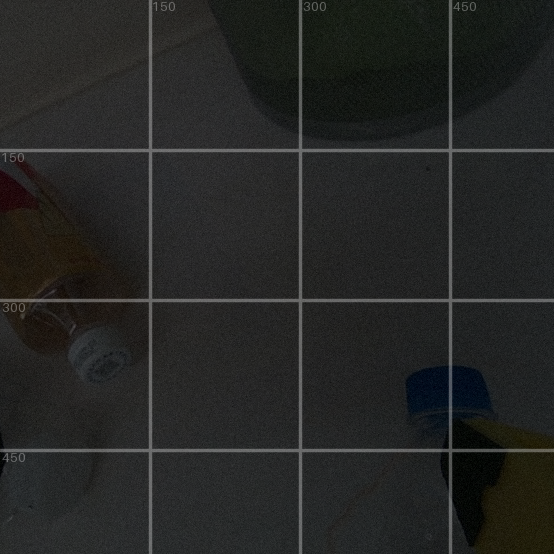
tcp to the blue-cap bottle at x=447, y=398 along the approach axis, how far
0.062 m
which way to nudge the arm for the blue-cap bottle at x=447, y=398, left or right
right
